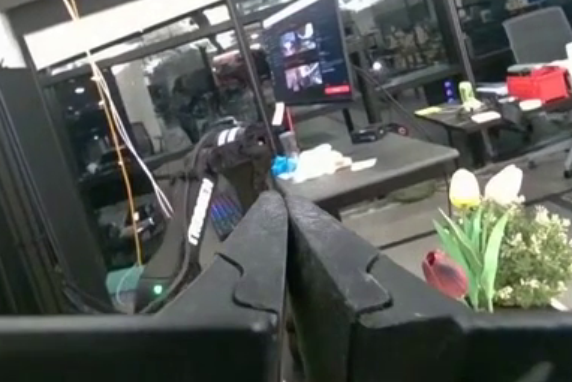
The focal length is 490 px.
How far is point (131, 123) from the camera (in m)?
3.72
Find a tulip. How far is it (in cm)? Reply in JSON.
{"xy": [463, 188], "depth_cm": 57.4}
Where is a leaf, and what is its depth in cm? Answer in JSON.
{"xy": [493, 247], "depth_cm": 59.1}
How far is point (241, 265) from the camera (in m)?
0.07
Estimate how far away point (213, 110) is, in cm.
368.5
